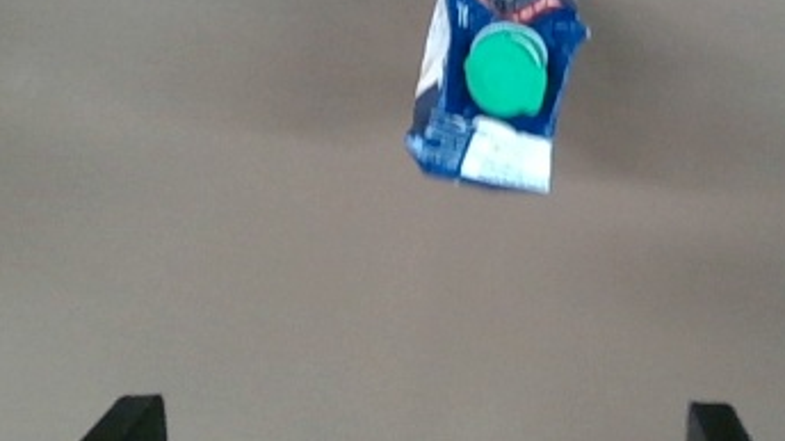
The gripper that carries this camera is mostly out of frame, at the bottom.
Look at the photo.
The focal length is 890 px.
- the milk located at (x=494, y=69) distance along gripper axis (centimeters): 19
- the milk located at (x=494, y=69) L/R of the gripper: right
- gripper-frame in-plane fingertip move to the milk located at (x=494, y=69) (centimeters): 1 to the right, then 5 up
